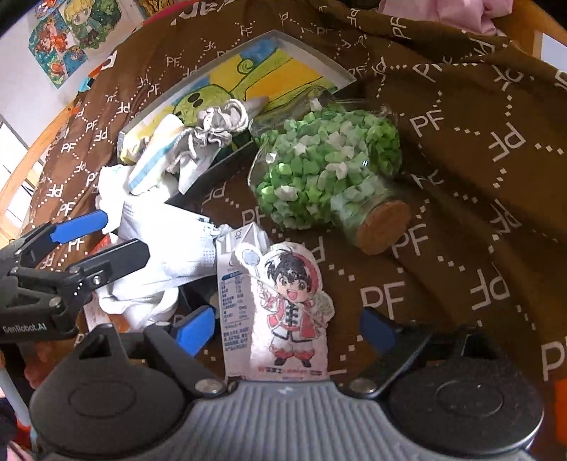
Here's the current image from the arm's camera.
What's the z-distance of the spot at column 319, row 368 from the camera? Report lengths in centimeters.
15.0 centimeters.

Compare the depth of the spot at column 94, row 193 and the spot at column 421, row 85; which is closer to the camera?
The spot at column 421, row 85.

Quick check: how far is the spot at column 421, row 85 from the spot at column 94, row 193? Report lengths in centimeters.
49.9 centimeters.

